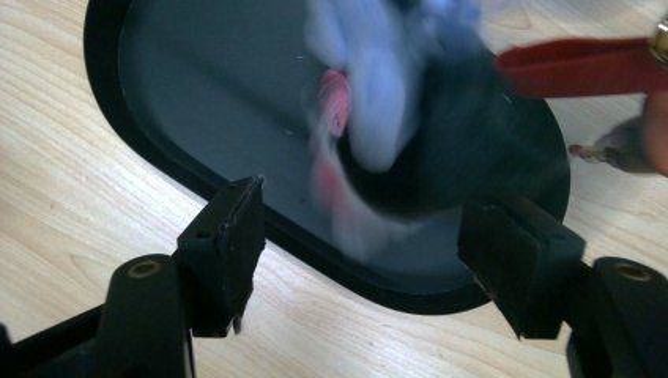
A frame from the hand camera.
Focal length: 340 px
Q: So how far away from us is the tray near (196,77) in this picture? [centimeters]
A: 22.1
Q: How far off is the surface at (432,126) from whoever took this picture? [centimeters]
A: 21.7
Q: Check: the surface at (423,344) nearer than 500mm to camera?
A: Yes.
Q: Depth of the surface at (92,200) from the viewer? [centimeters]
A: 23.0
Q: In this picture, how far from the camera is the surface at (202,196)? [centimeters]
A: 21.8
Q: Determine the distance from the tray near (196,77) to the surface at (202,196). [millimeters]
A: 77
